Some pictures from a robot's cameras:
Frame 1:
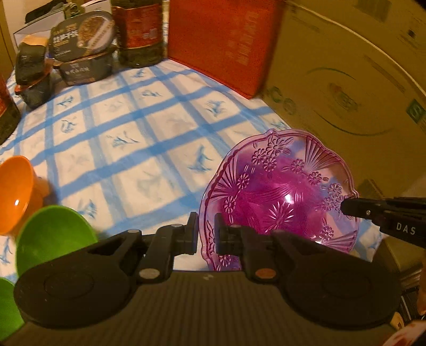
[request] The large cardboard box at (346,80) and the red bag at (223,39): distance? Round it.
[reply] About 12 inches apart.
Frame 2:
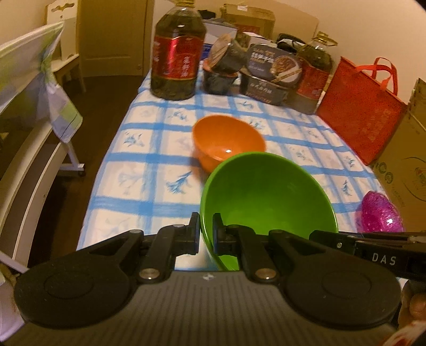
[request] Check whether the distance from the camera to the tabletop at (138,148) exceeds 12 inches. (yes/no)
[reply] yes
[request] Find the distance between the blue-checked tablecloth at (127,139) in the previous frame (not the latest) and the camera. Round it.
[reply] About 15 inches from the camera.
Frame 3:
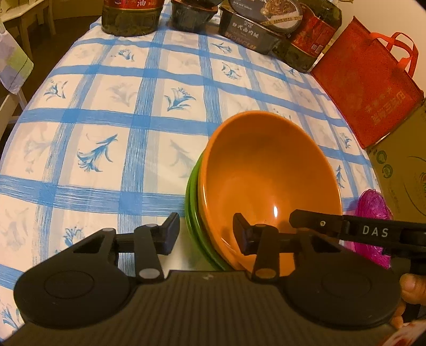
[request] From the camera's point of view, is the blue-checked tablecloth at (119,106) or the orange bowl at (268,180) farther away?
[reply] Looks like the blue-checked tablecloth.
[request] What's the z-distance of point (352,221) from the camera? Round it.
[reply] It's 5 inches away.
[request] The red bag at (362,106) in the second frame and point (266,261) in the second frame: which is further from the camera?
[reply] Farther: the red bag at (362,106) in the second frame
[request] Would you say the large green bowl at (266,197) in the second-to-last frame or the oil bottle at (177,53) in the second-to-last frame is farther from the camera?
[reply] My answer is the oil bottle.
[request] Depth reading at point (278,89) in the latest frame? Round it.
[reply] It's 17 inches away.
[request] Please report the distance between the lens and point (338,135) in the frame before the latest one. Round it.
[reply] Its depth is about 26 inches.
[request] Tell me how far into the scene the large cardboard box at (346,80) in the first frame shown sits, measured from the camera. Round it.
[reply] Roughly 10 inches.
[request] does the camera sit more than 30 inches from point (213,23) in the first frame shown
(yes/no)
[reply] no
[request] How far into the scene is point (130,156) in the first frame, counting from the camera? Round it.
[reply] 14 inches from the camera.
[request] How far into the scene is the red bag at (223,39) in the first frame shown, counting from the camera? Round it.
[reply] That's 16 inches.
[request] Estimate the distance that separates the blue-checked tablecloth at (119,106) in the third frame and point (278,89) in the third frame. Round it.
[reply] About 14 inches apart.
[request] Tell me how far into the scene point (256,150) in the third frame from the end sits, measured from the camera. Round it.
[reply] Estimated at 8 inches.
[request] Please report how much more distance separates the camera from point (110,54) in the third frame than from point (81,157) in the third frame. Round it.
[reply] Roughly 4 inches.
